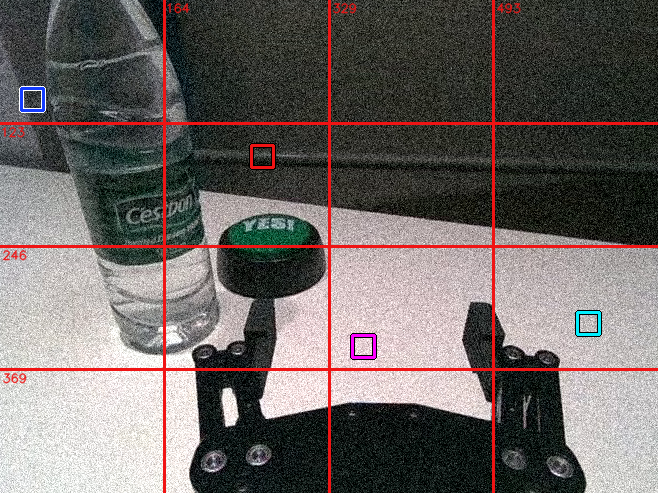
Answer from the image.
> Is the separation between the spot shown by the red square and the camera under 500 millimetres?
No
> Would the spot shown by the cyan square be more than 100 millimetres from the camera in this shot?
Yes
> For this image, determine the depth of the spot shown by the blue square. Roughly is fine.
Depth: 570 millimetres.
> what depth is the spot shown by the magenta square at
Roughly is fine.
Its depth is about 280 millimetres.
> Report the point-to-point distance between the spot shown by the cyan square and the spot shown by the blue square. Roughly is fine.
They're about 646 millimetres apart.
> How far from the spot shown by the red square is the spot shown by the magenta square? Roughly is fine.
Around 544 millimetres, point to point.
